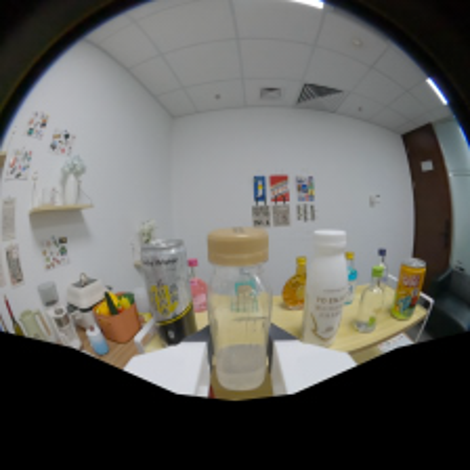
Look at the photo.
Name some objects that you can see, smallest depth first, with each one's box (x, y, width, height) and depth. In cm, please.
1. white plastic bottle: [302, 231, 46, 115], 17.3 cm
2. clear glass bottle: [355, 266, 29, 68], 18.1 cm
3. clear glass bottle: [344, 252, 13, 52], 27.6 cm
4. clear glass bottle: [281, 256, 25, 55], 29.4 cm
5. pink bottle: [189, 258, 19, 55], 31.0 cm
6. orange basket: [92, 304, 49, 40], 57.1 cm

